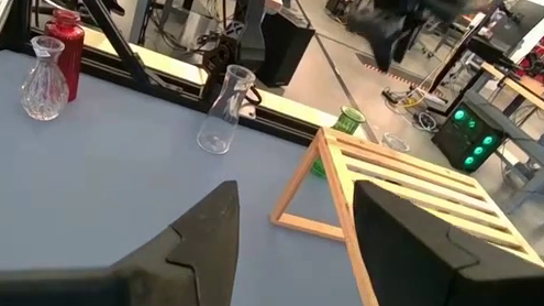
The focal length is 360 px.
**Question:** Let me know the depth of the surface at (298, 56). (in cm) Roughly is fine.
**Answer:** 282 centimetres

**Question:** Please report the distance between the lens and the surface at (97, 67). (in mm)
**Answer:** 625 millimetres

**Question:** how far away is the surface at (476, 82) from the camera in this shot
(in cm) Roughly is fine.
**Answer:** 356 centimetres

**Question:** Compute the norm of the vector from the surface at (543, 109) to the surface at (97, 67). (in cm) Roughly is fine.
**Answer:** 318 centimetres

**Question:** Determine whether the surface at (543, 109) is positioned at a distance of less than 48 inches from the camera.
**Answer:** No

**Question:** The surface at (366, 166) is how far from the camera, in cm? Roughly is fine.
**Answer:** 42 centimetres

